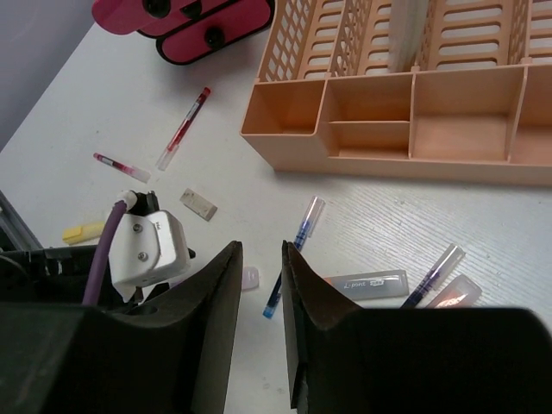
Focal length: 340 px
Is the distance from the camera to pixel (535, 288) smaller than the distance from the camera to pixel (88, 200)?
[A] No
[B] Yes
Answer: [B]
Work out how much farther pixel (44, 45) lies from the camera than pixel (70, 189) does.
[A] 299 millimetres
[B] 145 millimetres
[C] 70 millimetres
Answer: [B]
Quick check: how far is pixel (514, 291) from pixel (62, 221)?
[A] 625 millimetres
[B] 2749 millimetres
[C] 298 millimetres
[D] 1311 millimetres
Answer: [A]
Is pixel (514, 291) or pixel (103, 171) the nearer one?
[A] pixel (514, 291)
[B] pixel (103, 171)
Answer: [A]
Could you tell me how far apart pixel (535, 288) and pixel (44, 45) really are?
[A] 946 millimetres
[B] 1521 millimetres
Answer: [A]
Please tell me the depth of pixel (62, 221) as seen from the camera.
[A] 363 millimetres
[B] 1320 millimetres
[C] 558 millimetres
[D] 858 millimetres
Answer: [C]
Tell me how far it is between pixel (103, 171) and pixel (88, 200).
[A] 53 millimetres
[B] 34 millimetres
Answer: [A]
